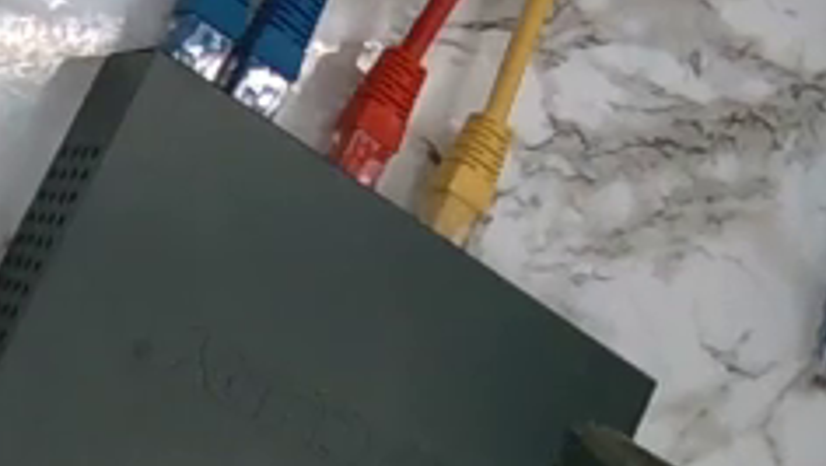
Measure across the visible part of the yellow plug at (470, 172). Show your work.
True span: about 3.1 cm
Edges: (441, 231), (499, 116)
Span in pixels = sqrt((499 - 441)^2 + (231 - 116)^2) = 129 px
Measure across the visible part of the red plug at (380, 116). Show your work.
True span: about 3.0 cm
Edges: (346, 168), (417, 61)
Span in pixels = sqrt((417 - 346)^2 + (168 - 61)^2) = 128 px
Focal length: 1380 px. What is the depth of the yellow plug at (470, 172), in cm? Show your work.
Distance from the camera = focal length * true span / span in pixels = 1380 * 3.1 / 129 = 33.2 cm
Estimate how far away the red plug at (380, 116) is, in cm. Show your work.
Distance from the camera = focal length * true span / span in pixels = 1380 * 3.0 / 128 = 32.3 cm
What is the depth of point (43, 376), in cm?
26.2
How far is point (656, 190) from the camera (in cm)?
36.8
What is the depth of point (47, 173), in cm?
28.2
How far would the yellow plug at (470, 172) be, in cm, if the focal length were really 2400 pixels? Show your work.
Distance from the camera = focal length * true span / span in pixels = 2400 * 3.1 / 129 = 57.7 cm
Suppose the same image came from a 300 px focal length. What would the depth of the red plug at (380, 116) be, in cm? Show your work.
Distance from the camera = focal length * true span / span in pixels = 300 * 3.0 / 128 = 7.0 cm
